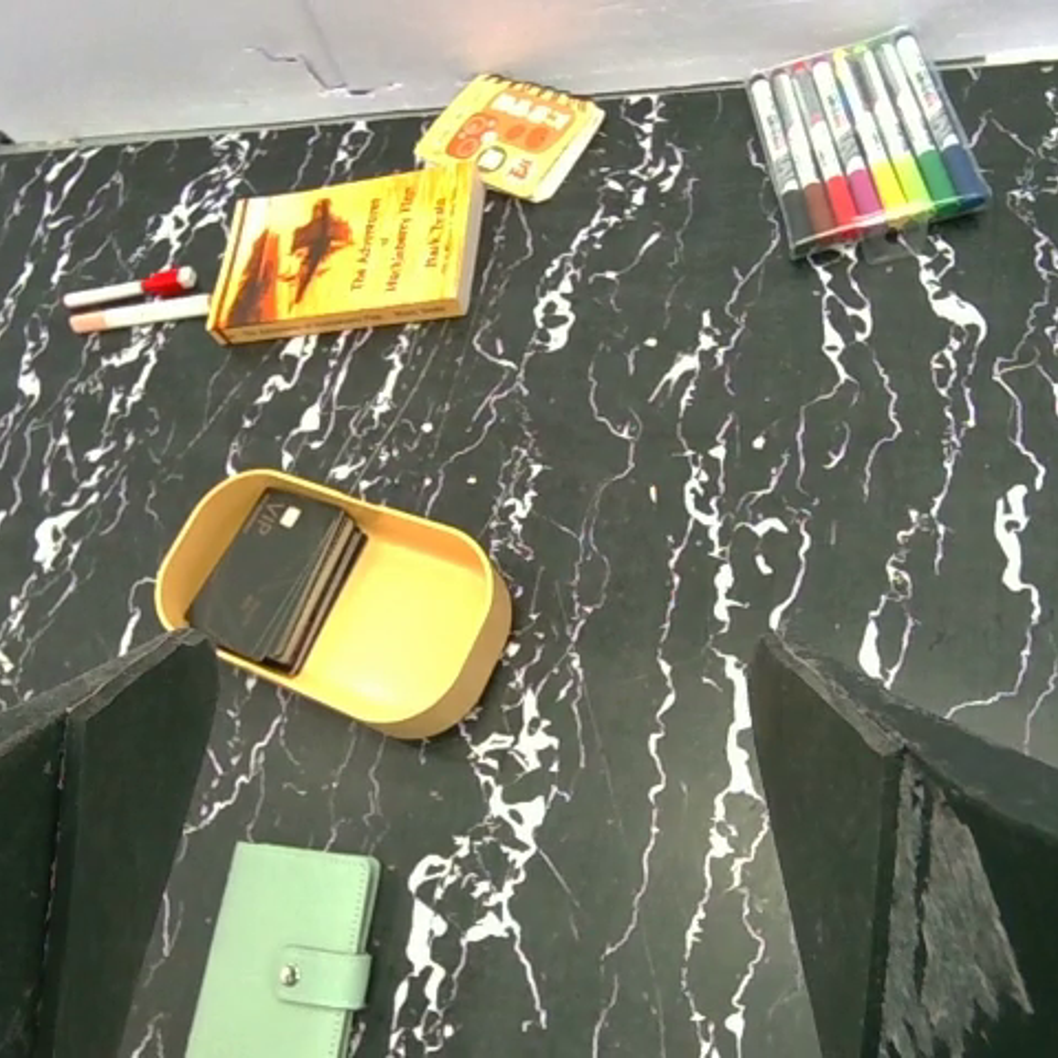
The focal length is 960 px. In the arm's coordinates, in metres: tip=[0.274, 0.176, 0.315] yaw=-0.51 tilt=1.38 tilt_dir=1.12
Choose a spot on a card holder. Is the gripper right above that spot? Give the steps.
Card holder: at (287, 959)
Going straight down, the gripper lands at: (731, 899)
Error right in the image: about -0.198 m
Error up in the image: about -0.018 m
Image right, in the arm's axes = (cos(yaw), sin(yaw)) = (cos(-0.51), sin(-0.51)) = (0.873, -0.488)
Image up, in the arm's axes = (-sin(yaw), cos(yaw)) = (0.488, 0.873)
Move = error right * image right + error up * image up = -0.198 * (0.873, -0.488) + (-0.018) * (0.488, 0.873) = (-0.182, 0.081) m
Target = tip + move = (0.274, 0.176) + (-0.182, 0.081) = (0.092, 0.257) m
Distance to move = sqrt((-0.182)^2 + 0.081^2) = 0.199 m
Lined up (within 0.02 m)? 0.199 >= 0.02, so no
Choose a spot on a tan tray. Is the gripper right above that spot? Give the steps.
Tan tray: at (411, 638)
Going straight down, the gripper lands at: (731, 899)
Error right in the image: about -0.147 m
Error up in the image: about 0.134 m
Image right, in the arm's axes = (cos(yaw), sin(yaw)) = (cos(-0.51), sin(-0.51)) = (0.873, -0.488)
Image up, in the arm's axes = (-sin(yaw), cos(yaw)) = (0.488, 0.873)
Move = error right * image right + error up * image up = -0.147 * (0.873, -0.488) + 0.134 * (0.488, 0.873) = (-0.063, 0.189) m
Target = tip + move = (0.274, 0.176) + (-0.063, 0.189) = (0.211, 0.365) m
Distance to move = sqrt((-0.063)^2 + 0.189^2) = 0.199 m
Lined up (within 0.02 m)? 0.199 >= 0.02, so no
